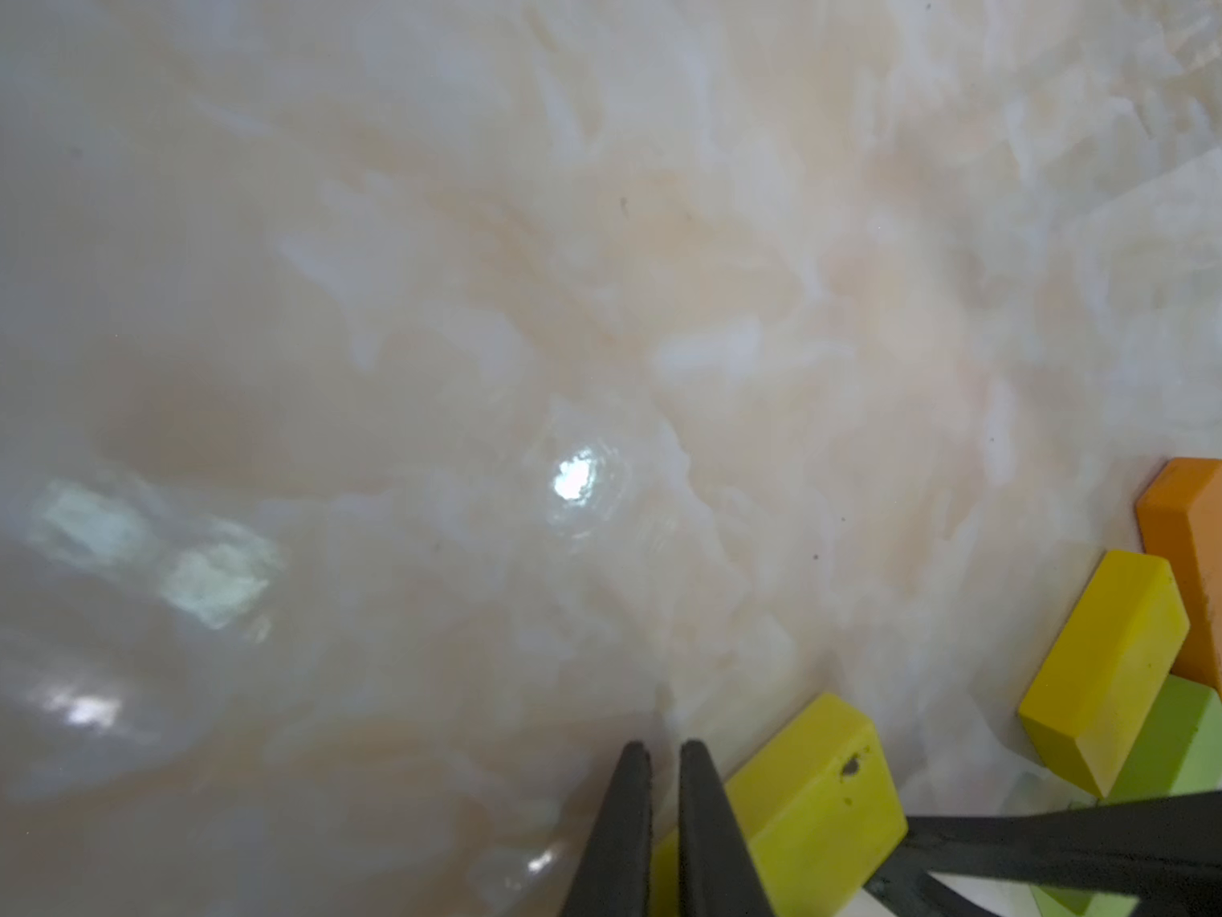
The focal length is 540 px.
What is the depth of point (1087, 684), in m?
0.142
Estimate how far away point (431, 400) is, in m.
0.078
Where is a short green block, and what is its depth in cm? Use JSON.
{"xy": [1180, 754], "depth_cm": 16.9}
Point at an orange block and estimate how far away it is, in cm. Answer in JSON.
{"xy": [1185, 510], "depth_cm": 16.1}
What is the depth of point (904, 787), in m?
0.130
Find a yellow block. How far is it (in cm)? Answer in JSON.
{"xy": [1094, 690], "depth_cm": 14.0}
